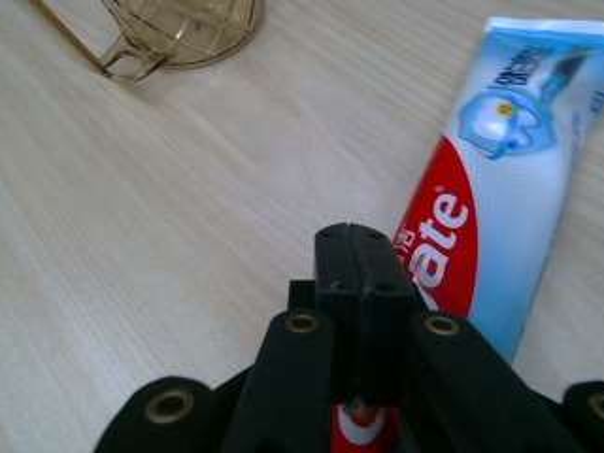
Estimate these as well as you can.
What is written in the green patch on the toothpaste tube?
The patch with the large white lettering is red, not green, and the part that can be seen reads "ate".
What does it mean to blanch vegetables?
Boiling them briefly, then cooling them quickly.
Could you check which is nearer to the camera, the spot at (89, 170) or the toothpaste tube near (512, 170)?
The toothpaste tube near (512, 170)
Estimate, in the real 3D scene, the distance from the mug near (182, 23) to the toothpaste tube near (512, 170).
147 mm
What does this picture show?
A black robotic gripper is above a light wood-grain surface, with a tube of toothpaste beneath it and a see-through amber cup near the top edge.
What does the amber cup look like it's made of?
It looks like clear tinted glass or plastic.
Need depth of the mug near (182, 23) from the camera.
178 mm
